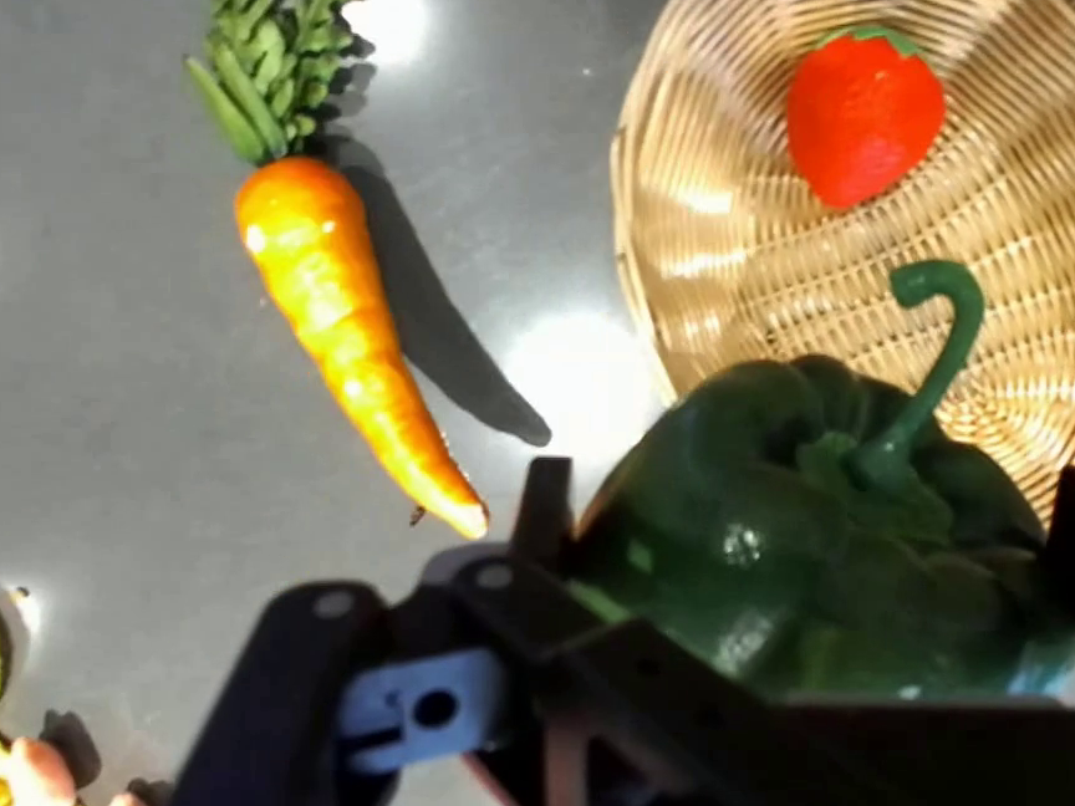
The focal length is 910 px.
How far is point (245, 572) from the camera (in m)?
0.37
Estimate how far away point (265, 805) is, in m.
0.08
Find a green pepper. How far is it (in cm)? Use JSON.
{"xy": [816, 536], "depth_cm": 13.6}
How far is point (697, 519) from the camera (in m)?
0.14
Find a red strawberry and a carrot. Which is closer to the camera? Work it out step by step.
Red strawberry: pixel (866, 107), depth ≈ 25.9 cm
Carrot: pixel (280, 42), depth ≈ 30.1 cm
Comparison: 25.9 < 30.1
Closer: red strawberry
